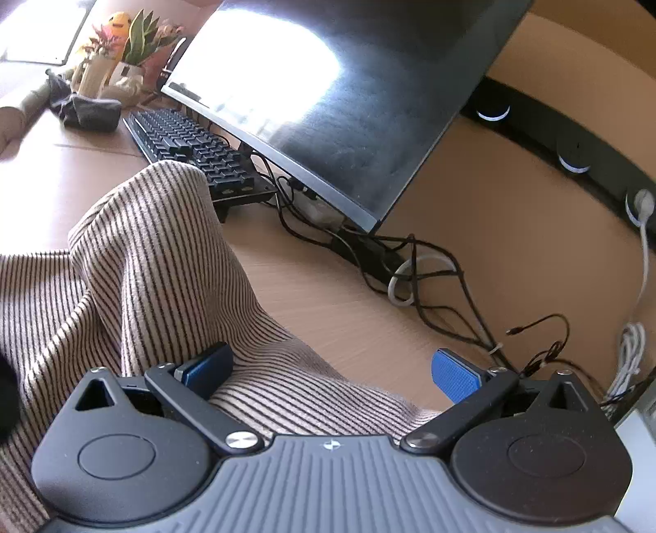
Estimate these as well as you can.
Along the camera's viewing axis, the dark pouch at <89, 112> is 356 millimeters out.
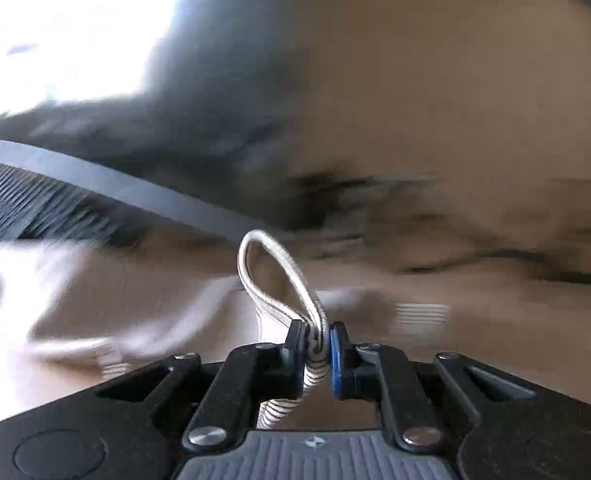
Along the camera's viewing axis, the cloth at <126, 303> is 289 millimeters out.
